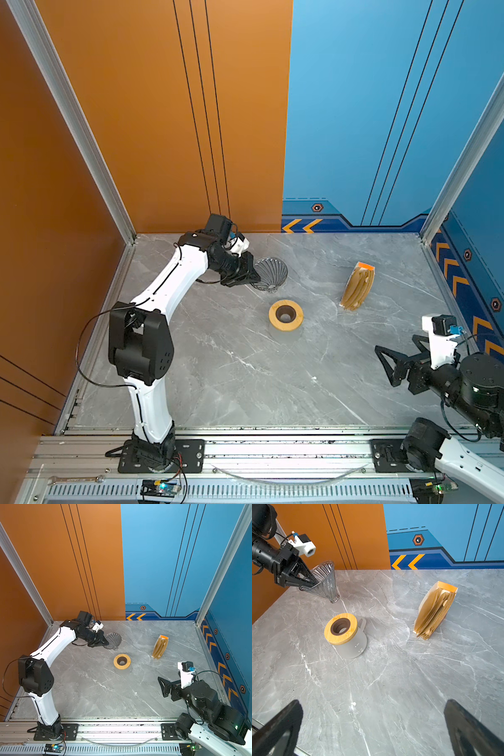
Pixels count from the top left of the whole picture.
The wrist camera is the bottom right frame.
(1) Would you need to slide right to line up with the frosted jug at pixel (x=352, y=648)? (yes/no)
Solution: No
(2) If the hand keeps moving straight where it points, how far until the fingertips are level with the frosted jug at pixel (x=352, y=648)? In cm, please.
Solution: About 27 centimeters
